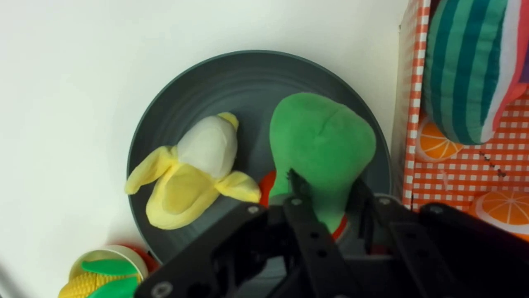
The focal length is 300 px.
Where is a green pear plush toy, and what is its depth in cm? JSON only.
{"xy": [322, 137], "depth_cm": 14.6}
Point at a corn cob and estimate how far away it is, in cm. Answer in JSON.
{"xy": [87, 284], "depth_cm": 29.6}
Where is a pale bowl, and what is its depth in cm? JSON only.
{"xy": [109, 251], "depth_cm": 31.1}
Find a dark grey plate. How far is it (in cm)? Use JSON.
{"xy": [248, 76], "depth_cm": 29.3}
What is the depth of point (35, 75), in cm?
32.4
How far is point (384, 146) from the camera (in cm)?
27.8
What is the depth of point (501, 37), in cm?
17.5
